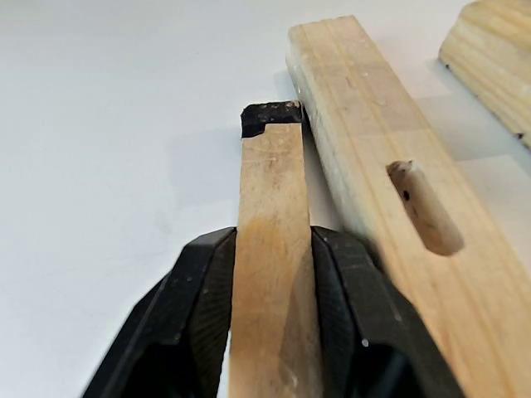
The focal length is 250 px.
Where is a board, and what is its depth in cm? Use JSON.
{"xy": [275, 350], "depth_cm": 7.3}
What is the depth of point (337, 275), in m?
0.064
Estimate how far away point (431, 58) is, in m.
0.173
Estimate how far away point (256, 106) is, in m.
0.128
